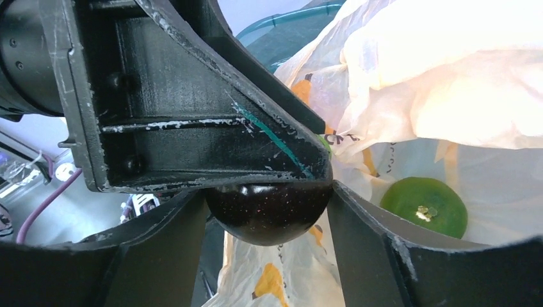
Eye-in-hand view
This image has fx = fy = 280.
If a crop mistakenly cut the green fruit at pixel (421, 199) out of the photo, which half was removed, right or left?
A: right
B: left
A
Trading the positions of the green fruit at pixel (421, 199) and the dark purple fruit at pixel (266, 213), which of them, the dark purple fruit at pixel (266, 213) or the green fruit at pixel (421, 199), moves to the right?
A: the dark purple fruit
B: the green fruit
A
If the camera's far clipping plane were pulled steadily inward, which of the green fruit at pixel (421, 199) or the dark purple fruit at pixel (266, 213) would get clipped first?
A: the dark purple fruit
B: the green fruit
B
